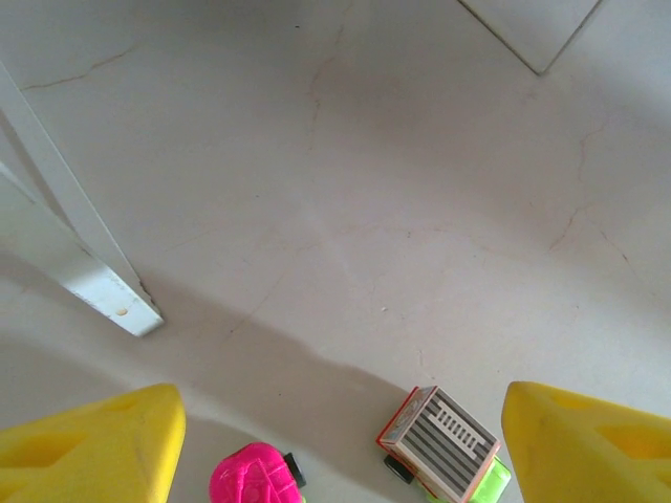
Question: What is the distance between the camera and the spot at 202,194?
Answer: 20.1 centimetres

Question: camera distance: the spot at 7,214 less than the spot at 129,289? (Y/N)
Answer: Y

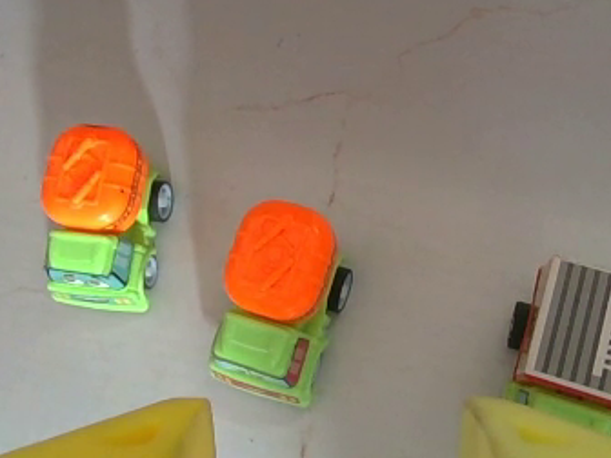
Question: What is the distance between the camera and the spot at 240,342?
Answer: 18.2 centimetres

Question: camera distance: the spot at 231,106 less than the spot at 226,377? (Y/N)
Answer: N

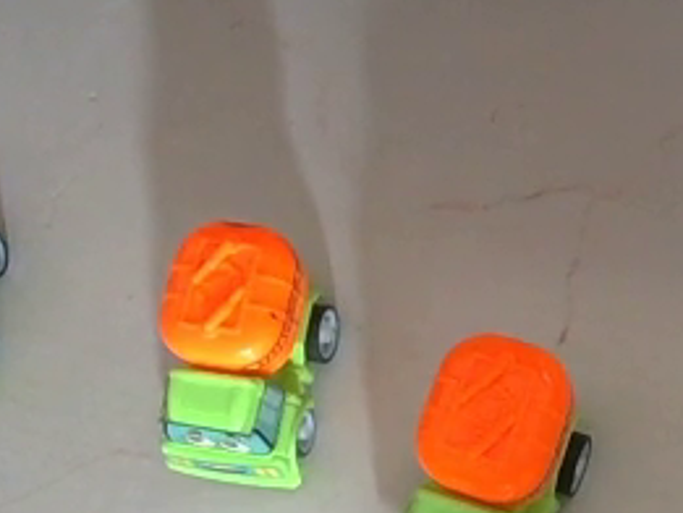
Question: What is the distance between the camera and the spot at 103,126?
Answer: 27.7 centimetres

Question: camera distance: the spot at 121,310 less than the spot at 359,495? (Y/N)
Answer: N

